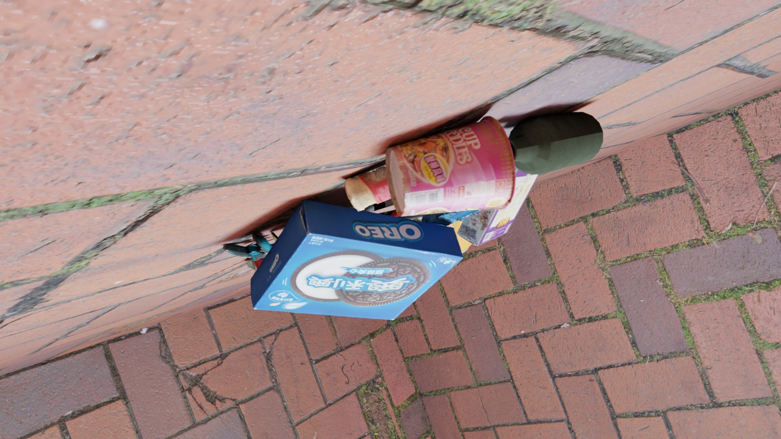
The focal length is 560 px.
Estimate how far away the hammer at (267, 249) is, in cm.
96.7
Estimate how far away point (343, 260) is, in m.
0.753
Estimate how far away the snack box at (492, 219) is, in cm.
88.0
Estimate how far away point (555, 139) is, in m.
0.668
